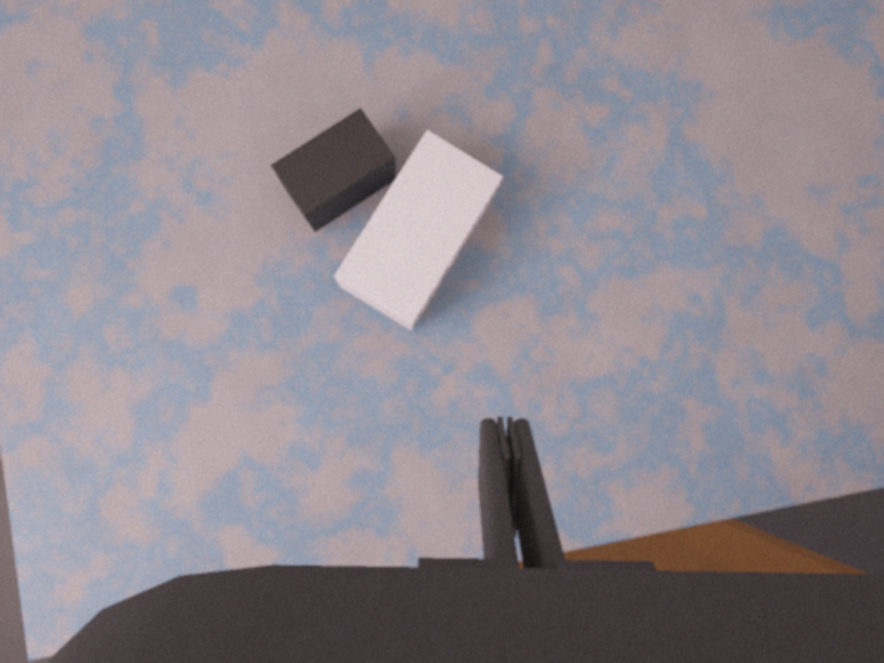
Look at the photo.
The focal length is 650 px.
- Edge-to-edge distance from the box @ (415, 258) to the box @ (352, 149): 0.9 cm
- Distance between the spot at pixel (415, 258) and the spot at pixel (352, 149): 9.8 cm
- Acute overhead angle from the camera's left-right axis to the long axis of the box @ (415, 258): 59°
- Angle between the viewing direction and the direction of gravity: 6°
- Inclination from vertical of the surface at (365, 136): 90°
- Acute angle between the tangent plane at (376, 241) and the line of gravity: 90°
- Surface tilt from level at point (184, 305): 0°
